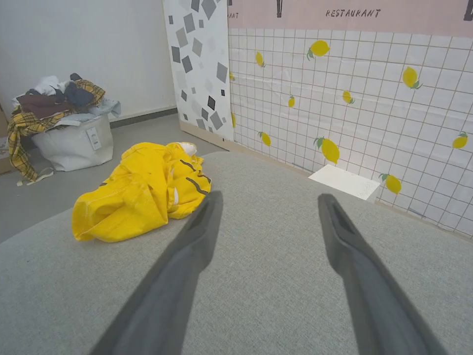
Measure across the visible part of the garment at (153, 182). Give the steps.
True span ≈ 19.6 cm
Edge pixels: (72, 215), (201, 164)
Span in the image = √((201 - 72)² + (215 - 164)²) = 139 px
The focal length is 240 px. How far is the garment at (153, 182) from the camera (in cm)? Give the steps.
Distance = focal length · true span / span in the image = 240 · 19.6 / 139 = 33.8 cm
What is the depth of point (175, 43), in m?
1.370
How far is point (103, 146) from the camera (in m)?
1.312
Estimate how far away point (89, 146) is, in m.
1.241
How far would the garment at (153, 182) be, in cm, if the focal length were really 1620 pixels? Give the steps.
Distance = focal length · true span / span in the image = 1620 · 19.6 / 139 = 228.4 cm
